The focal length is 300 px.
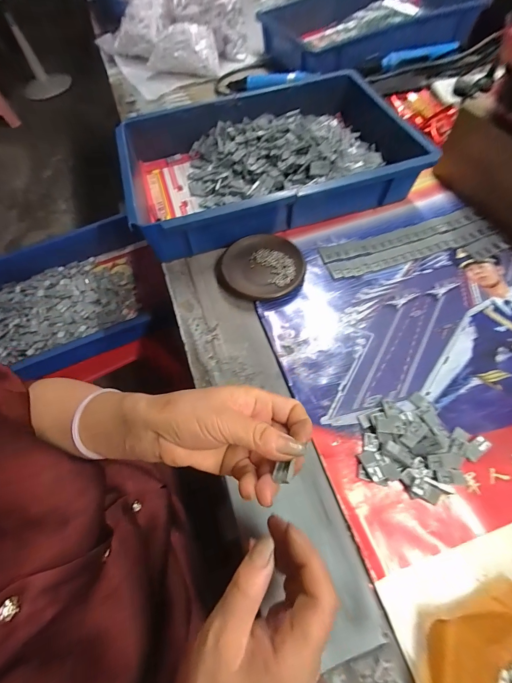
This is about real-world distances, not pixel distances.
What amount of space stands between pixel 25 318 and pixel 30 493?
488 millimetres

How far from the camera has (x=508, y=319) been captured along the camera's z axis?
38.2cm

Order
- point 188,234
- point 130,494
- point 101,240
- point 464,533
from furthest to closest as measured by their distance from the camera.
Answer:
point 101,240 → point 188,234 → point 130,494 → point 464,533

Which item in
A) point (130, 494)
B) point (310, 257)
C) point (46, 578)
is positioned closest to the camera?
point (46, 578)

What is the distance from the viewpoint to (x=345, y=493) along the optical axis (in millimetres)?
293

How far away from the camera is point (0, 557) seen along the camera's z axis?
197mm

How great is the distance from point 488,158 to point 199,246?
18.26 inches

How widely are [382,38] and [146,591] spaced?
1010 millimetres

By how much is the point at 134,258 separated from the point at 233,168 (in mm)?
316

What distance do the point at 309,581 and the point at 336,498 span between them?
0.391 ft

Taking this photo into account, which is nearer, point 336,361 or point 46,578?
point 46,578

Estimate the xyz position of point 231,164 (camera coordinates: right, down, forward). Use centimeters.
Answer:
(-4.4, -30.9, 51.8)

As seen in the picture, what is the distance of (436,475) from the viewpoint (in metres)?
0.293

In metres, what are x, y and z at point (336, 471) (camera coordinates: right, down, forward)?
(0.079, 0.128, 0.303)

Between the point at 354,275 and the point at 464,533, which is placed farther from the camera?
the point at 354,275

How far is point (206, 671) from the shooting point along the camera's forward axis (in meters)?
0.171

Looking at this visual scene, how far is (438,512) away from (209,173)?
1.866ft

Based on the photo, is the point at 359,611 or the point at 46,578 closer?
the point at 46,578

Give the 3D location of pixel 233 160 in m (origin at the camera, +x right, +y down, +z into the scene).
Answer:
(-0.040, -0.315, 0.516)

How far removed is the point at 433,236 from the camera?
1.456 feet

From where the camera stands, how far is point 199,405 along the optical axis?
0.719 ft

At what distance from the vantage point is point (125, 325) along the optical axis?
517 mm

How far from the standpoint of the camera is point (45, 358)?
500mm
